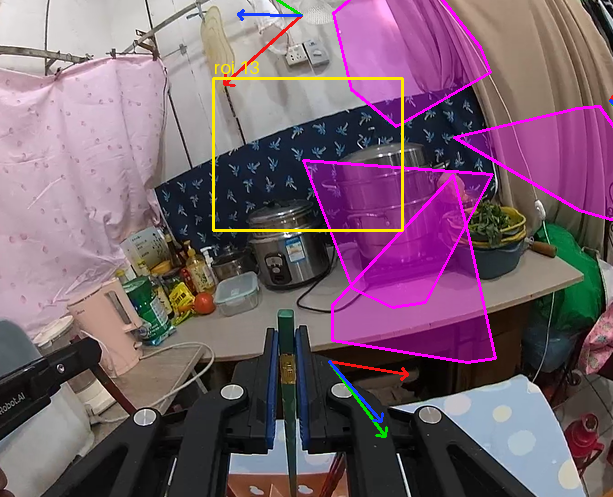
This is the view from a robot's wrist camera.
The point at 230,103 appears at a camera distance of 1104 mm.
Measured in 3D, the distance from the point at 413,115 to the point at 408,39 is 371 mm.
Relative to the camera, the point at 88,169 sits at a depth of 793 mm.
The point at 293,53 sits 974 mm from the camera.
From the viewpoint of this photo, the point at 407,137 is 973 mm away.
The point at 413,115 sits 942 mm from the camera.
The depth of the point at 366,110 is 955 mm.
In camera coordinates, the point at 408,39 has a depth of 879 mm.
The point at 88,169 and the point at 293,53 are 936 mm apart.
